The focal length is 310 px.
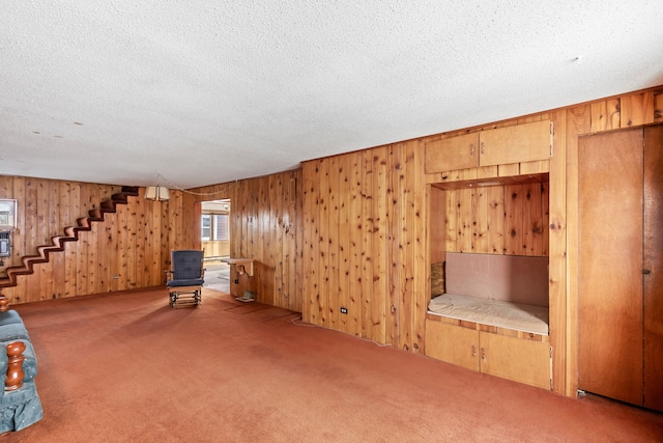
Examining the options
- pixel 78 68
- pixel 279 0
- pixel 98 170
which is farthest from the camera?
pixel 98 170

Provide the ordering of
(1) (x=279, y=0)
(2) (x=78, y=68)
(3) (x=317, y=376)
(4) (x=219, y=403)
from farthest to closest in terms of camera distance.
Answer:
(3) (x=317, y=376) > (4) (x=219, y=403) > (2) (x=78, y=68) > (1) (x=279, y=0)

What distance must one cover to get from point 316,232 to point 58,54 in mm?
3206

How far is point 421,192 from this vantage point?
3.42 metres

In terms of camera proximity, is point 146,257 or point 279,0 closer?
point 279,0

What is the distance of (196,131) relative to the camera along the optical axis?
3178 millimetres

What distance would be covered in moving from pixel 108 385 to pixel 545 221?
4.33 m

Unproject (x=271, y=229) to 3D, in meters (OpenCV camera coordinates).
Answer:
(-1.09, 0.15, 5.77)

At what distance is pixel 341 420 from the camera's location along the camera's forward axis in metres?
2.24

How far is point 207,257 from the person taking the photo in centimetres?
1180

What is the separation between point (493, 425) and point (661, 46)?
98.4 inches

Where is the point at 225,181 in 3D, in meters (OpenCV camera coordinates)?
(-2.22, -0.84, 6.58)

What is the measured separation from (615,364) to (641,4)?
8.20 ft

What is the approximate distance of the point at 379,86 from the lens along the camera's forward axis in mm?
2164

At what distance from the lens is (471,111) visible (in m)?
2.65

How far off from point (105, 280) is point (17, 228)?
5.87 ft

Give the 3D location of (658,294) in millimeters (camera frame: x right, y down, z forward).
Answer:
(2436, 540, 2346)

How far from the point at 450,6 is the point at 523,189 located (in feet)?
8.08

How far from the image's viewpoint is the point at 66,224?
667 cm

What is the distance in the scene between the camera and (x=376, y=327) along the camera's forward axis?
3762mm

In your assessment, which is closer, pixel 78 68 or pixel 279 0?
pixel 279 0

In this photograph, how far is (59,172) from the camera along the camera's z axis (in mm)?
5570
